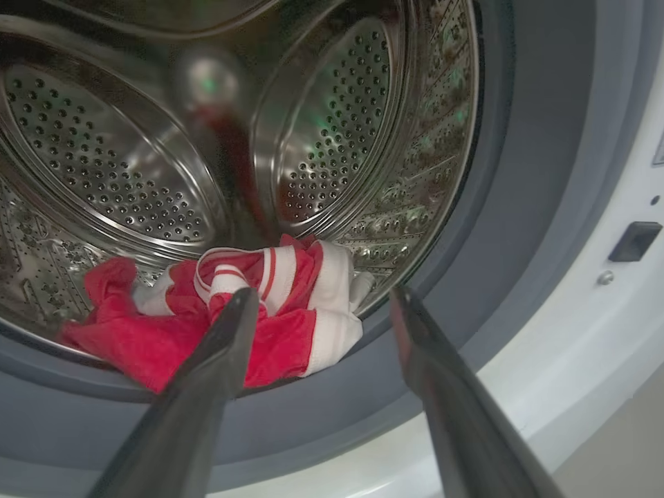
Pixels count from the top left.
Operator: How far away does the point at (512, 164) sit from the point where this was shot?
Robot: 12.7 cm
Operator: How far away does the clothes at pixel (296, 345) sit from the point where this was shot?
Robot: 21.2 cm
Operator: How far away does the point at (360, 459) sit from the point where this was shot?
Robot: 20.3 cm
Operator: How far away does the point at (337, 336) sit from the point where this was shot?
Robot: 21.6 cm
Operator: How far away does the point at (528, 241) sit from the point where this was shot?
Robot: 12.5 cm
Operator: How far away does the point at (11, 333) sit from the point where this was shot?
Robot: 20.3 cm
